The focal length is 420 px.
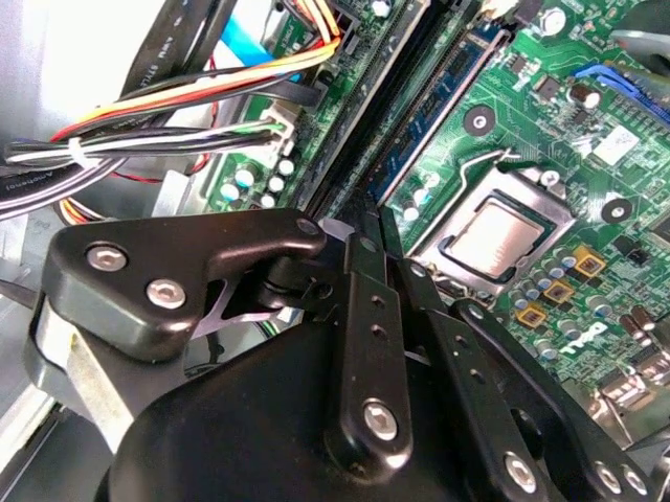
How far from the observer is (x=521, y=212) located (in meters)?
0.174

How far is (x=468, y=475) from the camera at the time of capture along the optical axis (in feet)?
0.227

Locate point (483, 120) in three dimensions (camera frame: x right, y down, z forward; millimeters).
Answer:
(58, -49, 159)

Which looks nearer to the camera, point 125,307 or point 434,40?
point 125,307

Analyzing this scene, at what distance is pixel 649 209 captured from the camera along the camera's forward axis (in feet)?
0.574

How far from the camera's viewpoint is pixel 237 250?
9.6cm

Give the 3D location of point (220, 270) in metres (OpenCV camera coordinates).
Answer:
(-0.025, 0.005, 0.093)

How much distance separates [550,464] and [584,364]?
16.6 cm

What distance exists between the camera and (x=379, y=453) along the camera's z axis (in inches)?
2.38

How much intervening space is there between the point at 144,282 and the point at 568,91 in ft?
0.514

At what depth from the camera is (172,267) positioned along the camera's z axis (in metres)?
0.081

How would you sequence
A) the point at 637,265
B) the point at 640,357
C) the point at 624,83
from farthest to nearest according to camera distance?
the point at 640,357 > the point at 637,265 > the point at 624,83

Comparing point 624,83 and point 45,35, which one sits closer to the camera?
point 624,83

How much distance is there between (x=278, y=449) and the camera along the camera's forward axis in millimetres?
61

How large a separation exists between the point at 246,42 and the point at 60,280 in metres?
0.079

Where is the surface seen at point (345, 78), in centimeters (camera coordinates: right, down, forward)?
(0.5, -6.2, 15.3)

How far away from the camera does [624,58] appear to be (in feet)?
0.471

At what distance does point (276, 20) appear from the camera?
148 mm

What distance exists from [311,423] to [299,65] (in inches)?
3.76

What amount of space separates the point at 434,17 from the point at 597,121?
0.076 m

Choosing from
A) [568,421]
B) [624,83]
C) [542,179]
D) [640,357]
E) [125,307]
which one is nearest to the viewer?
[125,307]

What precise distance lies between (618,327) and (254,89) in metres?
0.213

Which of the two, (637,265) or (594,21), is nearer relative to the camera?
(594,21)
